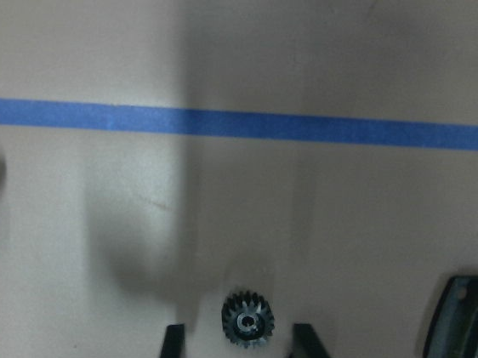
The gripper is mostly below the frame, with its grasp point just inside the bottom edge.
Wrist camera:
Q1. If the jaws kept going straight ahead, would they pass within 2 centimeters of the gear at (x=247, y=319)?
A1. yes

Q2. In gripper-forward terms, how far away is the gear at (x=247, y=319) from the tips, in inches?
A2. 0.3 inches

